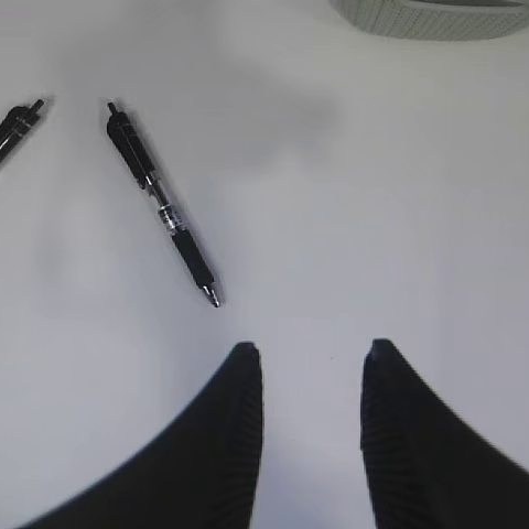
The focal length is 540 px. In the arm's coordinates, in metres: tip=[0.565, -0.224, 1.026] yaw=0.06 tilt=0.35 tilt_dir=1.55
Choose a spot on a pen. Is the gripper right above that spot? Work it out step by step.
Pen: pixel (120, 129)
Spot straight below the gripper: (293, 254)
Offset right in the image ~ -0.107 m
Offset up in the image ~ 0.081 m
Image right, in the arm's axes = (cos(yaw), sin(yaw)) = (cos(0.06), sin(0.06)) = (0.998, 0.060)
Image up, in the arm's axes = (-sin(yaw), cos(yaw)) = (-0.060, 0.998)
Move = offset right * image right + offset up * image up = -0.107 * (0.998, 0.060) + 0.081 * (-0.060, 0.998) = (-0.112, 0.074) m
Target = tip + move = (0.565, -0.224) + (-0.112, 0.074) = (0.453, -0.150) m
Length of the move = sqrt((-0.112)**2 + 0.074**2) = 0.134 m
Lined up (within 0.02 m)? 0.134 >= 0.02, so no
